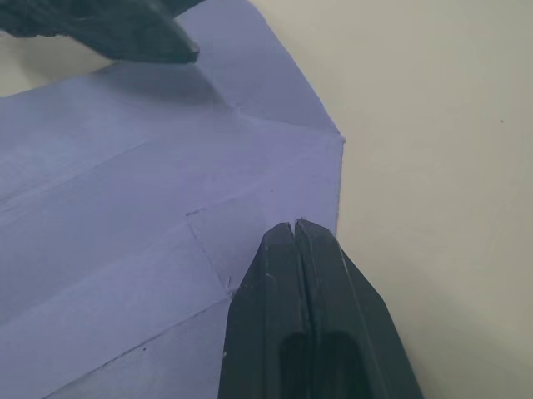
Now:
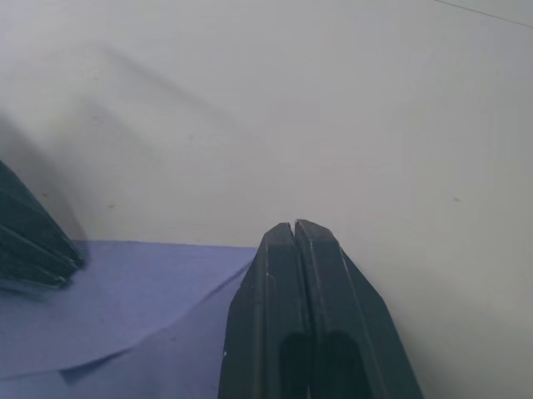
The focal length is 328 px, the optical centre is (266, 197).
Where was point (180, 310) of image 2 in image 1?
[297, 151]
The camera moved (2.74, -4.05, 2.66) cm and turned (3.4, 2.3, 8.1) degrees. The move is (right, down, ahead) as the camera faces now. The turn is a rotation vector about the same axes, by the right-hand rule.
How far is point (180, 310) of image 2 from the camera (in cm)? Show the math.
Match in image 1: (297, 151)
Lens distortion: small
Corrected for the turn = (297, 151) rotated by (-3.4, -2.3, -8.1) degrees = (278, 168)
Shift in y = 168 − 310 = -142 px
Pixels from centre = 168 − 197 = -29 px
Depth = (focal length × move down − pixels from centre × move ahead) / shift = (328 × (-4.05) − (-29) × 2.66) / (-142) = (-1328.4 − (-77.14)) / (-142) = -1251.26 / (-142) = 8.8 cm
